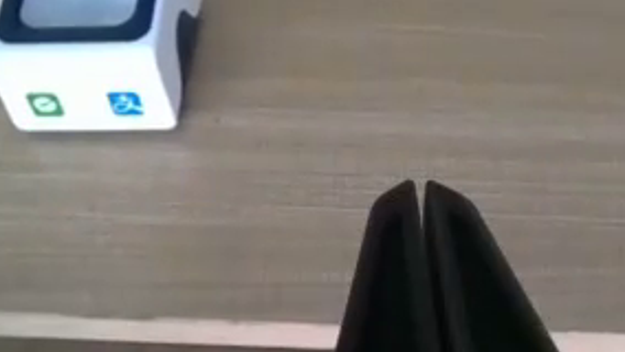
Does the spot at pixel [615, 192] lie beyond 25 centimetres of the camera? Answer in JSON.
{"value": true}

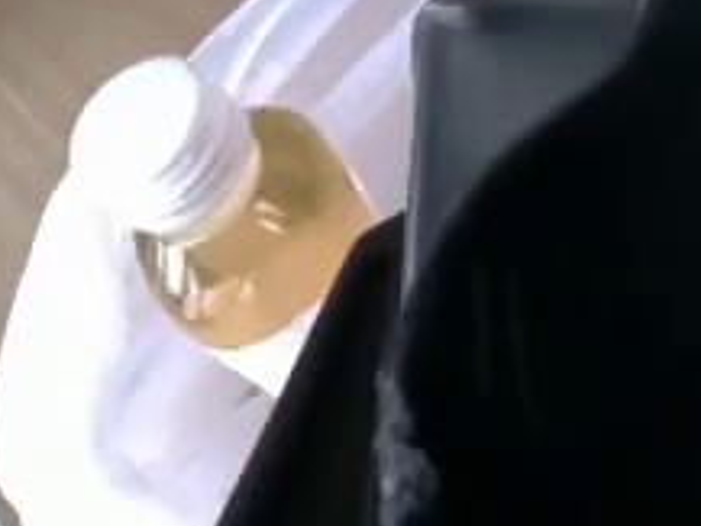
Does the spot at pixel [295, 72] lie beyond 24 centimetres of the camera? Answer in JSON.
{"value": true}

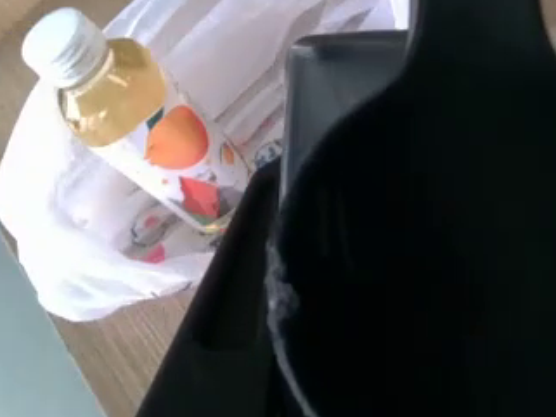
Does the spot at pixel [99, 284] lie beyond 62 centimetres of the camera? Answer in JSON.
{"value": false}

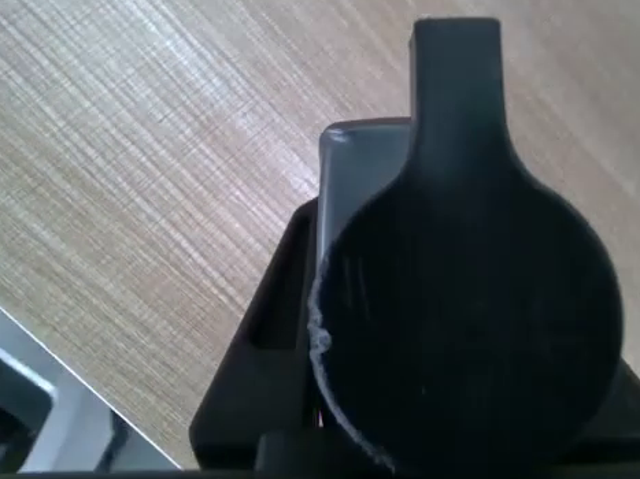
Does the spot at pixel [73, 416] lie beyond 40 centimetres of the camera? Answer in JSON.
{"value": true}

